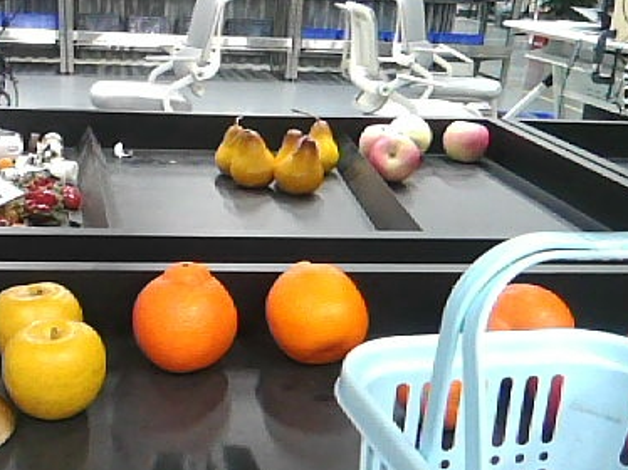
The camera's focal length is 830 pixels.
Teleop here, how wide is the orange at <183, 321> so I can set the jaws?
a: 12.8 cm
b: 9.0 cm
c: 6.3 cm
d: 4.5 cm
b: 9.0 cm

Give the depth of the basket at <598, 422> relative to the camera.
a: 48.9 cm
b: 25.0 cm
a: 48.9 cm

How far away from the viewer does the orange at <183, 321> sit?
a: 35.9 cm
b: 271.7 cm
c: 70.5 cm
d: 138.4 cm
c: 70.5 cm

